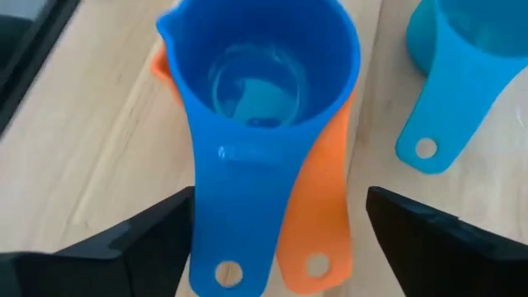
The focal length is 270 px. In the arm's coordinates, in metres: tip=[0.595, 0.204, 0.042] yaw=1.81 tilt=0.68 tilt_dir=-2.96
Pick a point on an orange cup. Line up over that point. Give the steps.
Orange cup: pixel (321, 205)
Spot straight below the gripper: (288, 195)
Gap right in the image ≈ 0.011 m
Gap up in the image ≈ -0.005 m
Image right, in the arm's axes = (cos(yaw), sin(yaw)) = (cos(1.81), sin(1.81)) = (-0.237, 0.972)
Image up, in the arm's axes = (-sin(yaw), cos(yaw)) = (-0.972, -0.237)
Move = gap right * image right + gap up * image up = 0.011 * (-0.237, 0.972) + (-0.005) * (-0.972, -0.237) = (0.002, 0.012) m
New position = tip + move = (0.595, 0.204) + (0.002, 0.012) = (0.597, 0.216) m
Distance to move = sqrt(0.002^2 + 0.012^2) = 0.012 m
Lined up before the move (within 0.02 m)? 0.012 < 0.02, so yes
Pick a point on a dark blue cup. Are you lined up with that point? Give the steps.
Dark blue cup: pixel (263, 91)
Spot straight below the gripper: (288, 195)
Gap right in the image ≈ -0.009 m
Gap up in the image ≈ 0.051 m
Image right, in the arm's axes = (cos(yaw), sin(yaw)) = (cos(1.81), sin(1.81)) = (-0.237, 0.972)
Image up, in the arm's axes = (-sin(yaw), cos(yaw)) = (-0.972, -0.237)
Move = gap right * image right + gap up * image up = -0.009 * (-0.237, 0.972) + 0.051 * (-0.972, -0.237) = (-0.047, -0.021) m
New position = tip + move = (0.595, 0.204) + (-0.047, -0.021) = (0.548, 0.183) m
Distance to move = sqrt((-0.047)^2 + (-0.021)^2) = 0.051 m
Lined up (within 0.02 m)? 0.051 >= 0.02, so no
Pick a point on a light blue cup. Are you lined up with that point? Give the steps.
Light blue cup: pixel (470, 57)
Spot straight below the gripper: (288, 195)
Gap right in the image ≈ 0.093 m
Gap up in the image ≈ 0.069 m
Image right, in the arm's axes = (cos(yaw), sin(yaw)) = (cos(1.81), sin(1.81)) = (-0.237, 0.972)
Image up, in the arm's axes = (-sin(yaw), cos(yaw)) = (-0.972, -0.237)
Move = gap right * image right + gap up * image up = 0.093 * (-0.237, 0.972) + 0.069 * (-0.972, -0.237) = (-0.089, 0.074) m
New position = tip + move = (0.595, 0.204) + (-0.089, 0.074) = (0.506, 0.278) m
Distance to move = sqrt((-0.089)^2 + 0.074^2) = 0.116 m
Lined up (within 0.02 m)? 0.116 >= 0.02, so no
